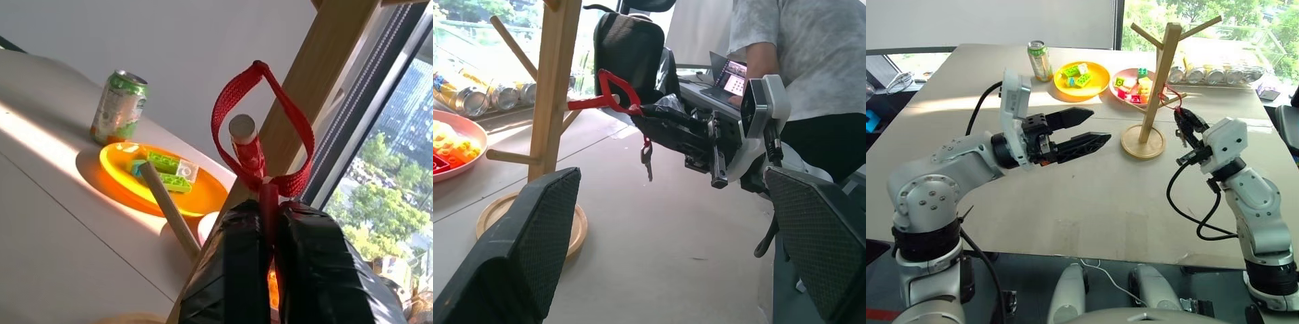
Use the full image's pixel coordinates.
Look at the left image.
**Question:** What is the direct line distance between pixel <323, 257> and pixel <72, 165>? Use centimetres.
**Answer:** 46 centimetres.

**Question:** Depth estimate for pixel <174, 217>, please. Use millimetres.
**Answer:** 202 millimetres.

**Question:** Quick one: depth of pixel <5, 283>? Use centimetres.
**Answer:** 26 centimetres.

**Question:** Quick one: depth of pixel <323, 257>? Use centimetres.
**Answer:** 6 centimetres.

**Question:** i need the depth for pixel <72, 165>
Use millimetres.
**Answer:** 474 millimetres.

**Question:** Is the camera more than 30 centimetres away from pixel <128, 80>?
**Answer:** Yes.

